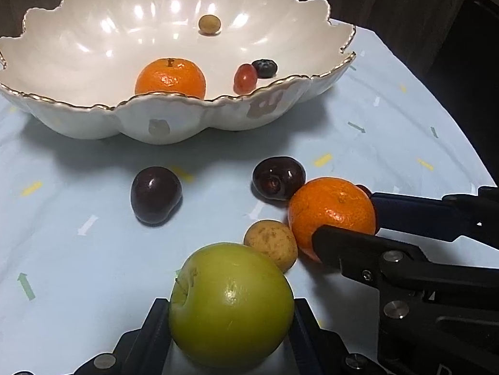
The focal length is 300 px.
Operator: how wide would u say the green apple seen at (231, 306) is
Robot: 1.8 inches.
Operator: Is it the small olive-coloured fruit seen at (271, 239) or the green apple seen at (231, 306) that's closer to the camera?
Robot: The green apple.
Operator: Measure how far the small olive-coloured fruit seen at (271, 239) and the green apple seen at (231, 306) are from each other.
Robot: 2.0 inches.
